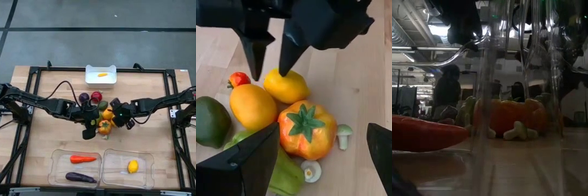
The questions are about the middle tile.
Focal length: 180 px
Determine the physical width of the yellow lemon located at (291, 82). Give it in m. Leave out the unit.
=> 0.068
